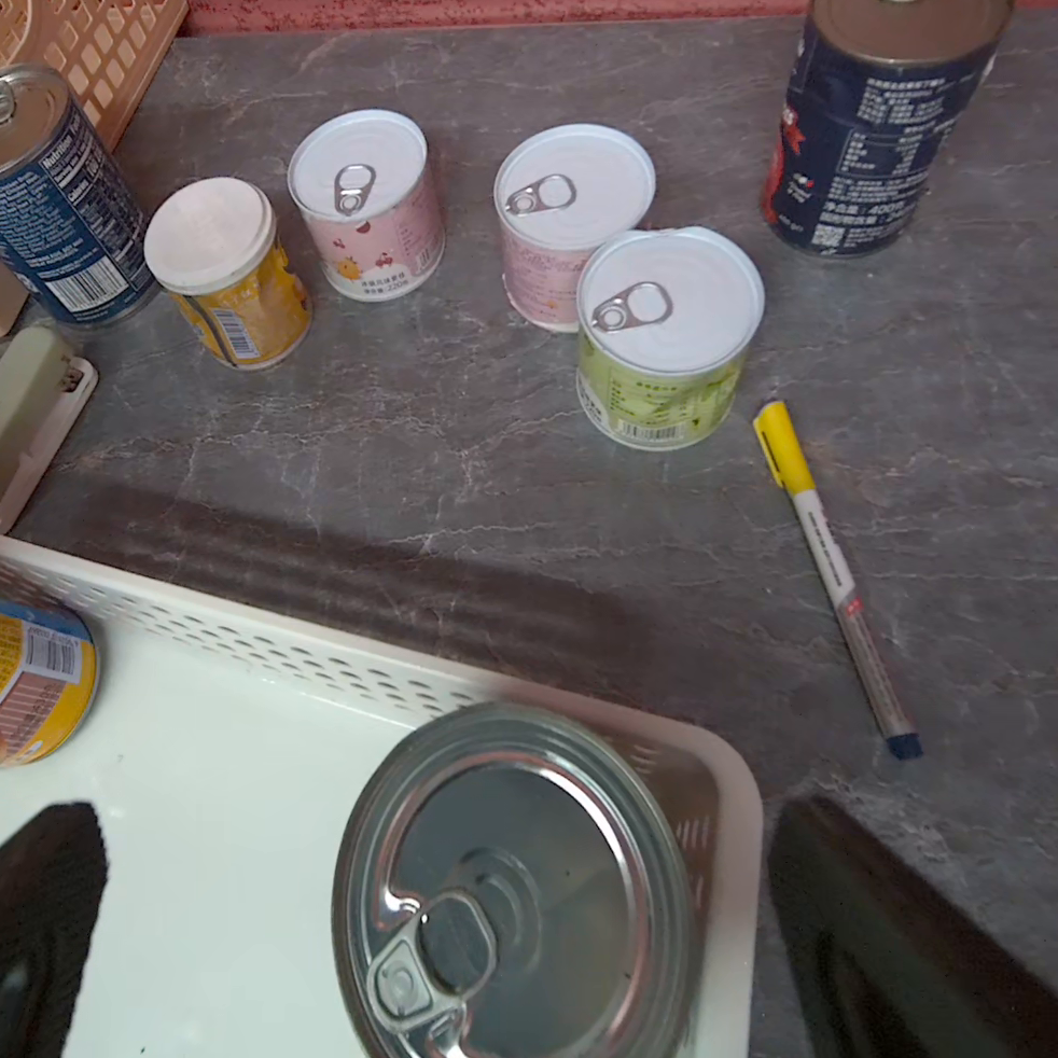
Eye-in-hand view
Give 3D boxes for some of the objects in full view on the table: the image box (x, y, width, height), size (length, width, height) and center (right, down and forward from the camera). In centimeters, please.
1. green can: [576, 227, 189, 224]; [7.6, 7.2, 6.1]; [5.9, -7.7, 33.4] cm
2. pink can: [288, 110, 157, 192]; [7.5, 7.2, 6.0]; [-8.5, -16.3, 37.8] cm

